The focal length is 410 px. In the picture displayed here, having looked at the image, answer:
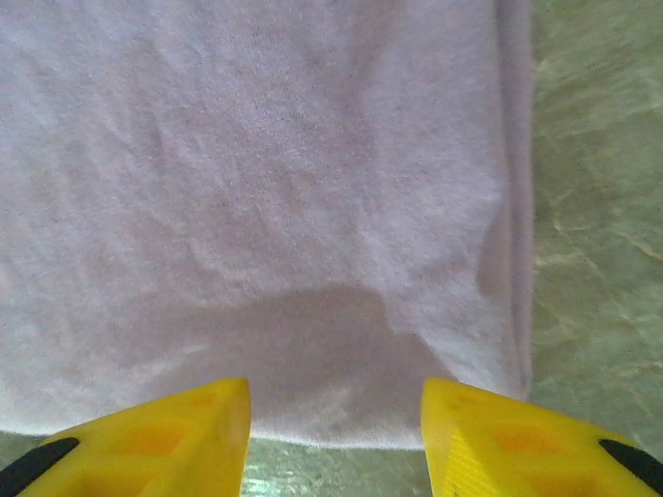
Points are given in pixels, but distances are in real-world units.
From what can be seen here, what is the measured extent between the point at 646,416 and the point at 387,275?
0.268 feet

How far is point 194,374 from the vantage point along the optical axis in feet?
0.409

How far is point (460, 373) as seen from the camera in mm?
114

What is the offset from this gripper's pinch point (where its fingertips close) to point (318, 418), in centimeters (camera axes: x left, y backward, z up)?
(0.6, -2.8, -1.7)

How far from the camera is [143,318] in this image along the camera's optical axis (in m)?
0.125

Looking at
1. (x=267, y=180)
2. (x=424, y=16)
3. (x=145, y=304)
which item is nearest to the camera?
(x=424, y=16)

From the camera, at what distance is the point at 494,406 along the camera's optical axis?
7.5cm

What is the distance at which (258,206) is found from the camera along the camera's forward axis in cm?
10.7

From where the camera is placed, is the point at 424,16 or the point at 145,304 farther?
the point at 145,304

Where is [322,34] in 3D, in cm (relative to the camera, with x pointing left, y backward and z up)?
(0.3, -8.9, 4.6)

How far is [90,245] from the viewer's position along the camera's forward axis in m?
0.122

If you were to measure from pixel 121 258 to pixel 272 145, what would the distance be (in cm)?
6.0

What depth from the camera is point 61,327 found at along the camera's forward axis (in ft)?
0.436

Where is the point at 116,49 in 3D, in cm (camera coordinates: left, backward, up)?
(5.4, -10.0, 4.9)

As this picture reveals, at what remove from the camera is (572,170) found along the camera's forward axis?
0.090m

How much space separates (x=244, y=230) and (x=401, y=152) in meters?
0.047

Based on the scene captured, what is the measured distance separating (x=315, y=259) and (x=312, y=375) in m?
0.036

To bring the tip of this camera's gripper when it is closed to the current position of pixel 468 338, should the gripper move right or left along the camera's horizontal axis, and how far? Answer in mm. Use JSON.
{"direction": "right", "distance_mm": 36}

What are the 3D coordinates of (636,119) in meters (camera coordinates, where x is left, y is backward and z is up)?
(-0.063, -0.084, 0.026)

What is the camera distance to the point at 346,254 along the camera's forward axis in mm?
108

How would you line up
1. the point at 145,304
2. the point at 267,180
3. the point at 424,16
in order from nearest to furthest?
the point at 424,16
the point at 267,180
the point at 145,304

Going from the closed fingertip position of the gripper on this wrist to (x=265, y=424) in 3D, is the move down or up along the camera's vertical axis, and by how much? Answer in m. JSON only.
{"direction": "down", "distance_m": 0.019}

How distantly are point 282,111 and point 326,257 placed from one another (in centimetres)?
3.9

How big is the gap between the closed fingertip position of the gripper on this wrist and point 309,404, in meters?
0.031

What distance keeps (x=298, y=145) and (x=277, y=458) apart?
0.114 meters

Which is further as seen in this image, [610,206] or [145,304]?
[145,304]
